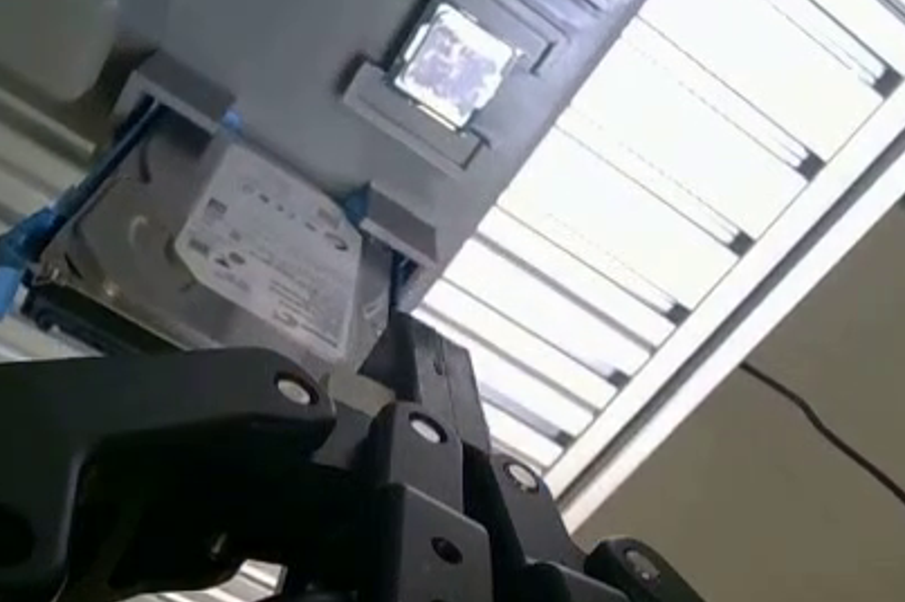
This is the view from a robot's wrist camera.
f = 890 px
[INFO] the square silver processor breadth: 3.5 cm.
